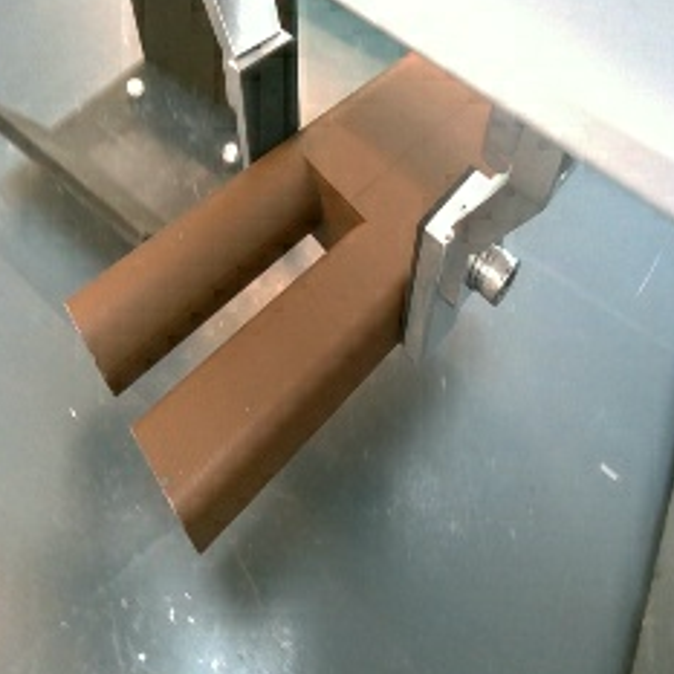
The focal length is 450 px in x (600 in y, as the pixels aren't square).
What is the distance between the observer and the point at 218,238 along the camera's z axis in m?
0.135

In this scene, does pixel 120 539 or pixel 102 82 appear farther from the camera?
pixel 102 82

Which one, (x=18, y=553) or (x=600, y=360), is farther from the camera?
(x=600, y=360)

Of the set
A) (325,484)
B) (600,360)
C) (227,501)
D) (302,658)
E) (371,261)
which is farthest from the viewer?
(600,360)

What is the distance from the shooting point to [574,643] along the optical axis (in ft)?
0.515

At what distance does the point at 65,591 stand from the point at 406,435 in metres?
0.134

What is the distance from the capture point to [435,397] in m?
0.196

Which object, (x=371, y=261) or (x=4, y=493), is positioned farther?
(x=4, y=493)

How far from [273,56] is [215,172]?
0.359 feet

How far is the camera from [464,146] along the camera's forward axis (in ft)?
0.499

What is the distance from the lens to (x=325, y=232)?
0.521 ft

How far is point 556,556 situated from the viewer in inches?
6.67

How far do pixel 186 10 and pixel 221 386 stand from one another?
0.196m

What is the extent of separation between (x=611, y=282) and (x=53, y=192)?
0.294m

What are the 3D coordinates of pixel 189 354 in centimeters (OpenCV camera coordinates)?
(-6.6, 0.6, 19.9)

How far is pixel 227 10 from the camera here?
0.133m

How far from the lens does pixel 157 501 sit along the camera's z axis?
170 millimetres

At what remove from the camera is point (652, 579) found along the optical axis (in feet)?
0.536

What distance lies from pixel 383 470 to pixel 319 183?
3.45 inches

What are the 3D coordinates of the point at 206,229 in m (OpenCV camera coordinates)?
(-0.039, -0.024, 0.134)

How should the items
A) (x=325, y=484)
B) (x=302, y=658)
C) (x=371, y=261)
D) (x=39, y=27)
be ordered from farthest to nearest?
(x=39, y=27) → (x=325, y=484) → (x=302, y=658) → (x=371, y=261)

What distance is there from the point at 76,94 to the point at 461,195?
26.9 cm

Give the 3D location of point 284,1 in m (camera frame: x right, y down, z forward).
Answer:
(-0.024, -0.114, 0.202)
